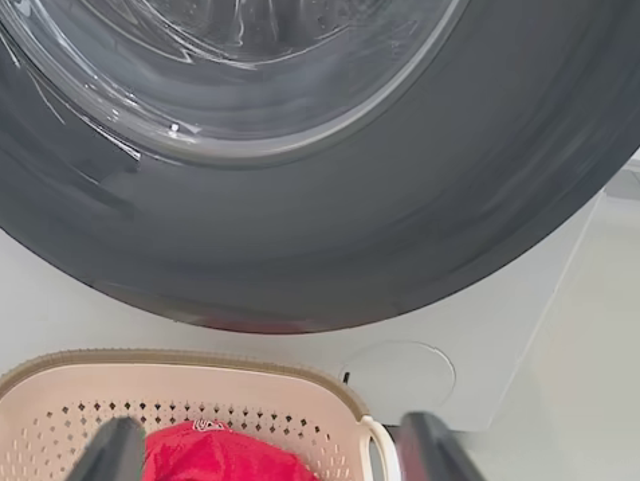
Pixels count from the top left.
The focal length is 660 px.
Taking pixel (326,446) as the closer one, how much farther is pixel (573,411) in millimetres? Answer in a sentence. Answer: That's about 215 millimeters.
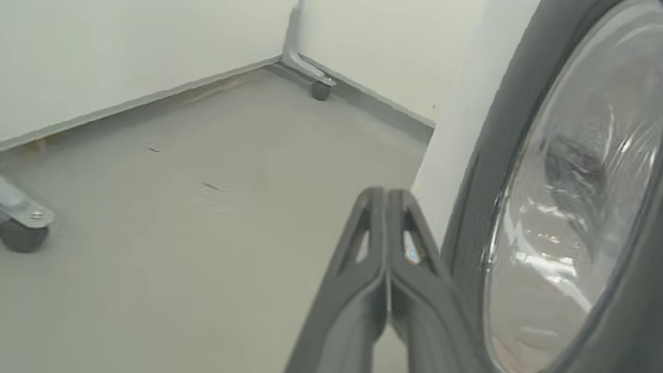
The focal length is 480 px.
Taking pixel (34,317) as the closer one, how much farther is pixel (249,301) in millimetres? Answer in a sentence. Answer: That's about 107 millimeters.
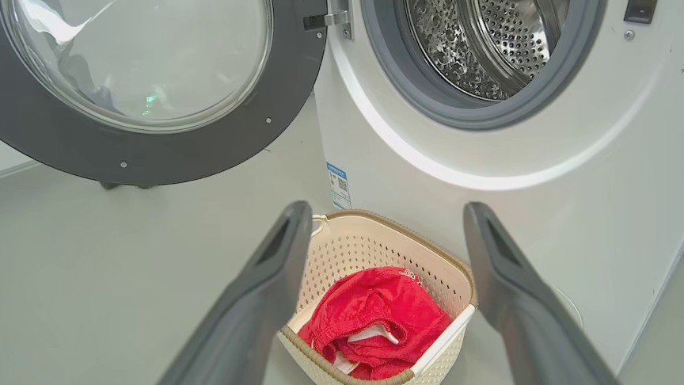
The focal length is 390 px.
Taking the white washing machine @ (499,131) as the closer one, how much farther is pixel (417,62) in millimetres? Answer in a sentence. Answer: That's about 79 millimeters.
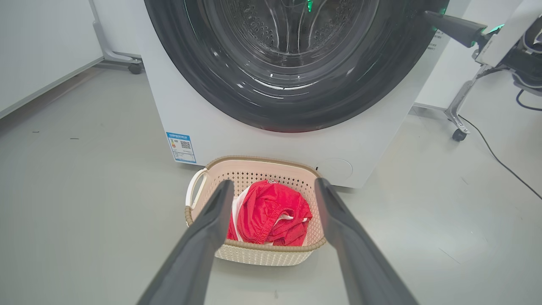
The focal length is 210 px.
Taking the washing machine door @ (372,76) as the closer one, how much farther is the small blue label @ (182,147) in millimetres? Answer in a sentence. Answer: That's about 237 millimeters.
